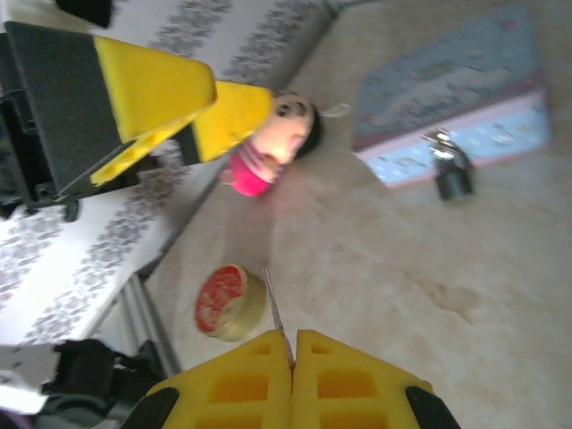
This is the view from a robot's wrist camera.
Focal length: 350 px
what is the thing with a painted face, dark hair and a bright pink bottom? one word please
doll
Along whichever side is longest, how long is the tiny dark padlock at x=452, y=175? Use centimeters. Return JSON.
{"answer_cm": 7.0}
the tiny dark padlock at x=452, y=175 broader than 6.6 centimetres
Return JSON.
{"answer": false}
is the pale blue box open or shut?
the pale blue box is shut.
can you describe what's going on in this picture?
a yellow-tipped gripper is pointing down at a beige, stone-like surface with a few small things on it. there's a little doll figure with dark hair and pink clothing, a round container with a red top, and a pale blue box with something dark and metal hanging at its front. another yellow and black gripper reaches in from the upper left, and a strip of white material with a grey floral pattern runs along the left side.
